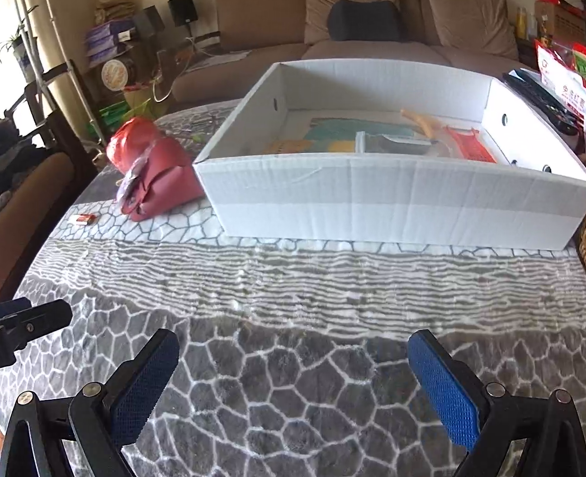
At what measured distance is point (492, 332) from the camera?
0.180 m

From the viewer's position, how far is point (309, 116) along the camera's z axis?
457 mm

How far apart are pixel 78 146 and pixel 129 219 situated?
81.1cm

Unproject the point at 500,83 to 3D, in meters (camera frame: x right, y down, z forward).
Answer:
(0.339, -0.257, 0.308)

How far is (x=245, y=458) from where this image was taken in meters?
0.149

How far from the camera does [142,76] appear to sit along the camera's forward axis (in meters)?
1.415

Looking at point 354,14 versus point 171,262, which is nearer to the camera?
point 171,262

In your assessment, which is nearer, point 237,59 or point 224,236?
point 224,236

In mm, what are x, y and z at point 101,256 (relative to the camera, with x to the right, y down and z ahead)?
(-262, 22, 318)

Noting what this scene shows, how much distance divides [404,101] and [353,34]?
37.50 inches

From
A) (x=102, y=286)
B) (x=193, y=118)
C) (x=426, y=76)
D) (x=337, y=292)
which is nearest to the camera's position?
(x=337, y=292)

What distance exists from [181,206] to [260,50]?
117.2 centimetres

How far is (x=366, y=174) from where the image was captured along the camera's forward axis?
0.204 metres

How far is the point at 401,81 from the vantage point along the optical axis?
15.45 inches

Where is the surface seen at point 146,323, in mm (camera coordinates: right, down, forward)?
(-145, 82, 239)

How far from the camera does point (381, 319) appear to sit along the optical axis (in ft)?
0.692

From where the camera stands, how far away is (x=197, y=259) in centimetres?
28.6

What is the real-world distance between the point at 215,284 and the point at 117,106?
172.7 centimetres

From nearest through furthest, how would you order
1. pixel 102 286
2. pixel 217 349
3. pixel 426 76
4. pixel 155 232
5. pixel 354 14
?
pixel 217 349 < pixel 102 286 < pixel 155 232 < pixel 426 76 < pixel 354 14

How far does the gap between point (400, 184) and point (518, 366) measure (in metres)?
0.183

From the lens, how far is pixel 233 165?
21.9 cm

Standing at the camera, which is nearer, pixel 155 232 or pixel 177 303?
pixel 177 303

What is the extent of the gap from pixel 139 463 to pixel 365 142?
1.104ft
